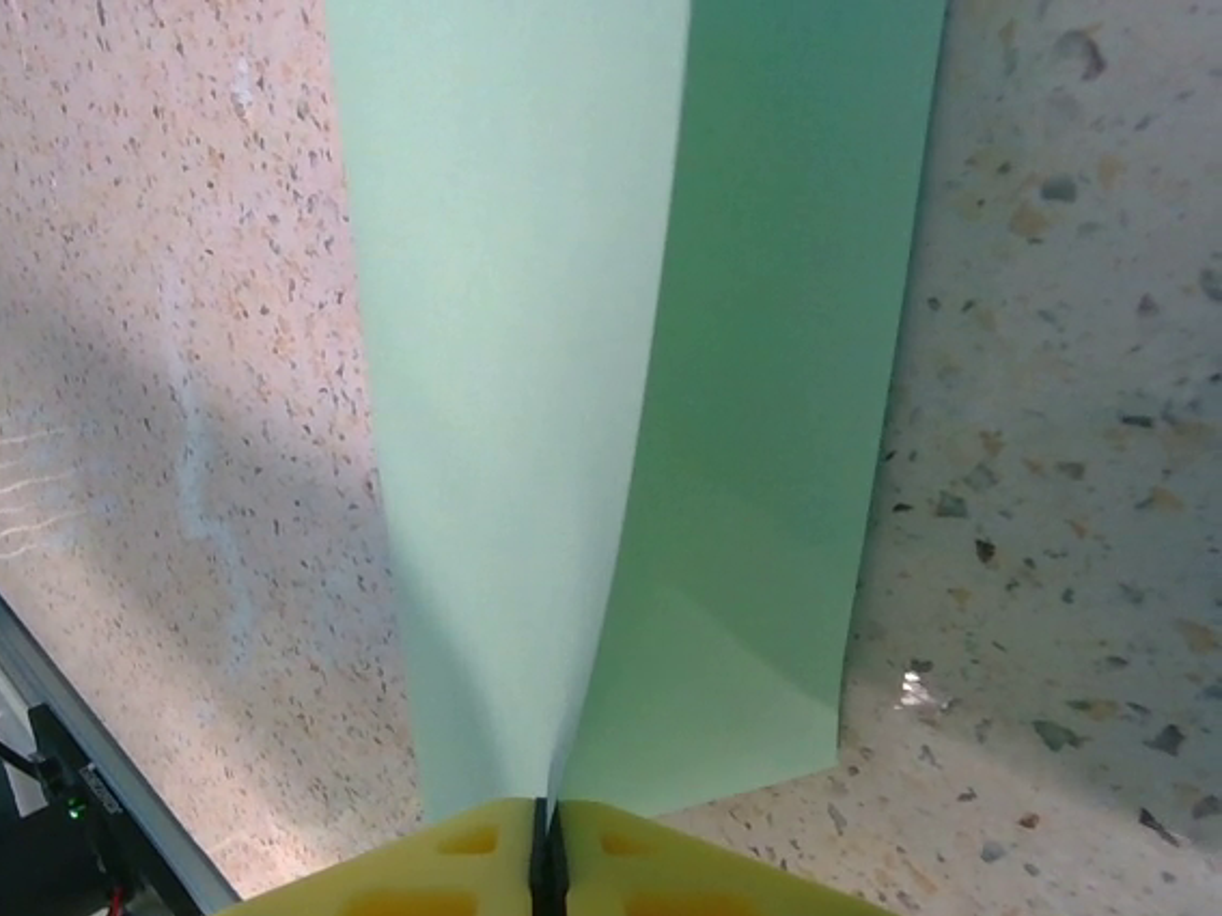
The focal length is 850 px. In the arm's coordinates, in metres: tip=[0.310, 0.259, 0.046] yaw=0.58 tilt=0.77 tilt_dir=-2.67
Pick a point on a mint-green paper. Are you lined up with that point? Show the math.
Mint-green paper: at (520, 171)
Where the gripper would land if it went straight down: (709, 718)
Gap right in the picture ≈ -0.037 m
Gap up in the picture ≈ 0.070 m
Picture right, in the arm's axes = (cos(yaw), sin(yaw)) = (cos(0.58), sin(0.58)) = (0.836, 0.548)
Picture up, in the arm's axes = (-sin(yaw), cos(yaw)) = (-0.548, 0.836)
Move = gap right × picture right + gap up × picture up = -0.037 × (0.836, 0.548) + 0.070 × (-0.548, 0.836) = (-0.069, 0.038) m
New position = tip + move = (0.310, 0.259) + (-0.069, 0.038) = (0.241, 0.297) m
Length of the move = √((-0.069)² + 0.038²) = 0.079 m
Lined up (within 0.02 m)? 0.079 ≥ 0.02, so no
